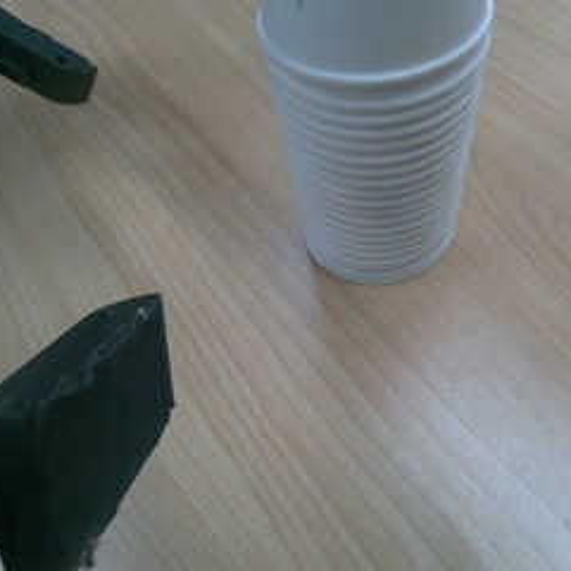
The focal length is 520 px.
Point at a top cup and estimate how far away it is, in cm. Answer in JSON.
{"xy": [341, 41], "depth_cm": 13.3}
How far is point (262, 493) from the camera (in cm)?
18.8
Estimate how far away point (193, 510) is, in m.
0.186
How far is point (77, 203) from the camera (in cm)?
26.8
